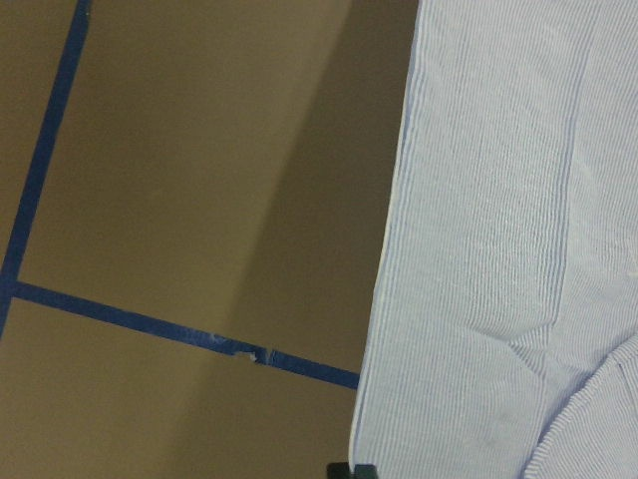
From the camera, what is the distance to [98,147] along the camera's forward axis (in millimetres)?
265

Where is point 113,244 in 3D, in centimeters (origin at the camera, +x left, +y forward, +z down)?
(12.0, 26.9, 0.2)

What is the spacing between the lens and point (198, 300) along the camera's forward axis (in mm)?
275

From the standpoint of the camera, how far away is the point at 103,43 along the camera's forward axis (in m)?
0.263

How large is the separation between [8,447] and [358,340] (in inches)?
8.29

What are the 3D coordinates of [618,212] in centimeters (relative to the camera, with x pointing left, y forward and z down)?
(-18.0, 27.8, -1.8)

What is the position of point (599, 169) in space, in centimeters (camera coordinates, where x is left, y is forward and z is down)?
(-16.7, 27.6, -4.4)

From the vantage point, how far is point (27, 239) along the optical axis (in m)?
0.262

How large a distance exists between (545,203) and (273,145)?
0.162 meters

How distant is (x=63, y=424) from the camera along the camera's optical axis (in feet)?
0.872

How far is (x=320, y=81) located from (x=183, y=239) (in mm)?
123

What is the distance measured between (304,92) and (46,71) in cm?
14.6

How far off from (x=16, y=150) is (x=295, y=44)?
0.170 metres

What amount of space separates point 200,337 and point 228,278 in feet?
0.126

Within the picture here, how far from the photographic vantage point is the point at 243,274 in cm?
27.6

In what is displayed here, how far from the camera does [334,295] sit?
0.281 metres

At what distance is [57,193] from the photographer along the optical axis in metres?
0.264

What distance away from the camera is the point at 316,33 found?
27.2cm
